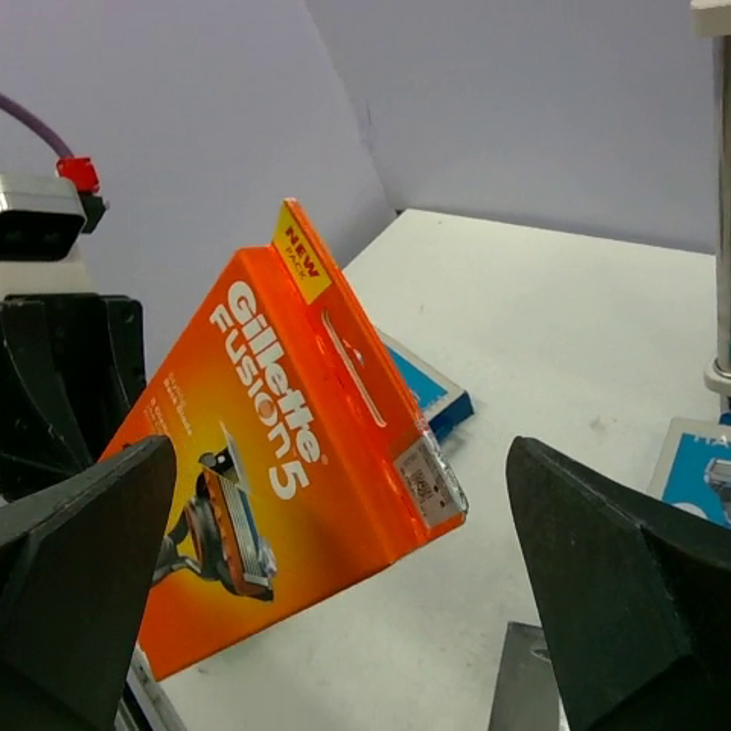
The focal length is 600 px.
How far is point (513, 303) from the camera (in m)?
0.723
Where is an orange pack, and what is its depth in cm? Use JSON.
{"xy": [316, 478], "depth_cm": 16.3}
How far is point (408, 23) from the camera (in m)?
0.722
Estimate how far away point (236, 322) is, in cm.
18.0
